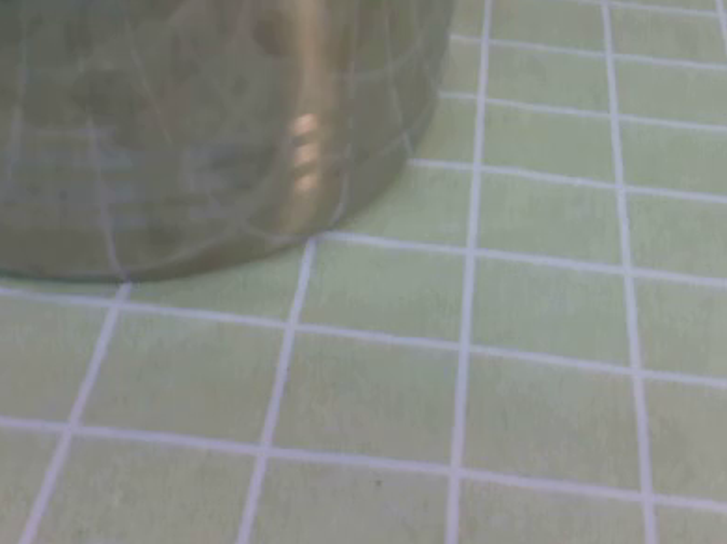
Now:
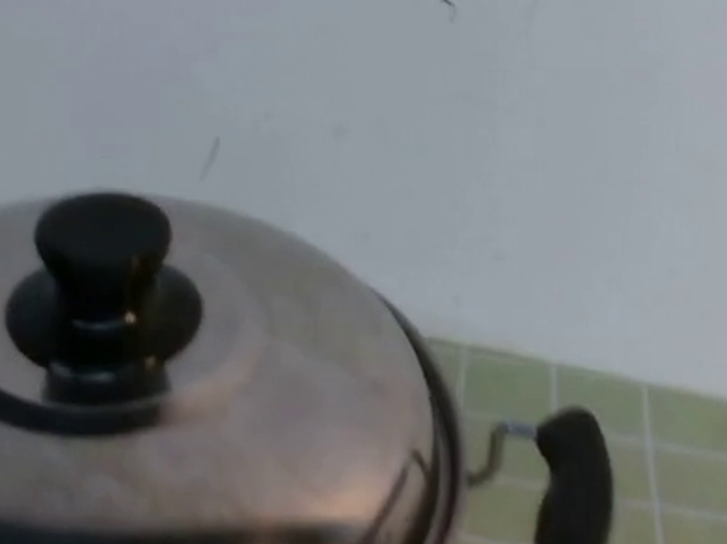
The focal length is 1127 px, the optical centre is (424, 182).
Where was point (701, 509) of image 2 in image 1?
out of view
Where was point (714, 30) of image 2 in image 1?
out of view
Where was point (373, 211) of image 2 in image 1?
out of view
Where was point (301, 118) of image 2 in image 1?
out of view
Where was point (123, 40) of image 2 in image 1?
out of view
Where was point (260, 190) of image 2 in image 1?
out of view
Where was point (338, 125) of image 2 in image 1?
out of view
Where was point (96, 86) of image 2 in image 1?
out of view
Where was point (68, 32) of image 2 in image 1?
out of view
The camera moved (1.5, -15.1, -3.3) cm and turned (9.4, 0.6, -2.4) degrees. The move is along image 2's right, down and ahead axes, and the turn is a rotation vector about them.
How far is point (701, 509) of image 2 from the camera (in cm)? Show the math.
In image 1: out of view, so can't triangulate
Depth by eye ≈ 52.4 cm
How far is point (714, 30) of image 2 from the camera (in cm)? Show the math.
In image 1: out of view, so can't triangulate
Depth by eye ≈ 47.4 cm
